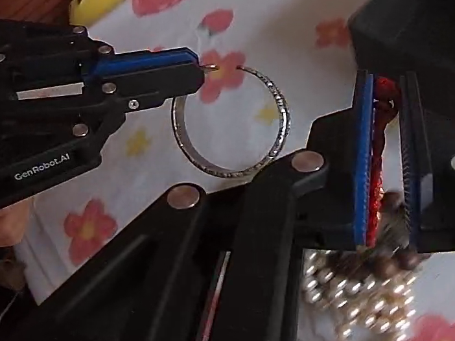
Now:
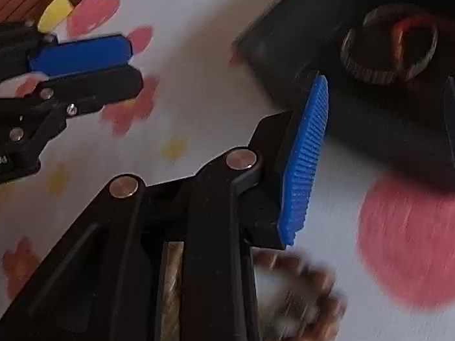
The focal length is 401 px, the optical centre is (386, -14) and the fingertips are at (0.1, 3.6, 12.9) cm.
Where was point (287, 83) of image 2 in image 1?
[395, 55]
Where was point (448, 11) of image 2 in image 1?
out of view
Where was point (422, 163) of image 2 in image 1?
out of view
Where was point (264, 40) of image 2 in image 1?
[368, 22]
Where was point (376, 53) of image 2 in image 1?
[444, 40]
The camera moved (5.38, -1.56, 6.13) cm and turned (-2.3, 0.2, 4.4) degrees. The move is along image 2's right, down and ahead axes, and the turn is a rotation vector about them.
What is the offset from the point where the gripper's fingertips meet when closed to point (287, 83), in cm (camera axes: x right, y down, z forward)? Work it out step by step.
Same point in image 1: (395, 55)
Lens distortion: small
Corrected for the turn = (395, 55) rotated by (2.3, -0.2, -4.4) degrees = (398, 38)
Disparity in x = 398 - 287 = 111 px
Pixels from centre = 398 - 386 = 12 px
Depth = (focal length × move right - pixels from centre × move ahead) / disparity = (401 × 5.38 - 12 × 6.13) / 111 = (2157.38 - 73.56) / 111 = 2083.82 / 111 = 18.8 cm
Right of the camera ≈ -4.9 cm
Down from the camera ≈ 4.7 cm
From the fingertips = (right, down, depth) - fingertips = (-4.9, 4.7, 18.8) - (0.1, 3.6, 12.9) = (-5.0, 1.1, 5.9) cm
Would the fingertips close on that exact spot? no
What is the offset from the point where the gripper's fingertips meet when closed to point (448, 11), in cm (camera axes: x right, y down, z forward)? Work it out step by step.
Same point in image 1: out of view, so can't triangulate
Depth by eye ≈ 25.4 cm
Right of the camera = (x - centre x) × depth / focal length = (448 - 386) × 25.4 / 401 = 3.9 cm
Down from the camera = (y - centre y) × depth / focal length = (11 - (-14)) × 25.4 / 401 = 1.6 cm
From the fingertips = (right, down, depth) - fingertips = (3.9, 1.6, 25.4) - (0.1, 3.6, 12.9) = (3.8, -2.0, 12.5) cm
Would the fingertips close on that exact spot? no
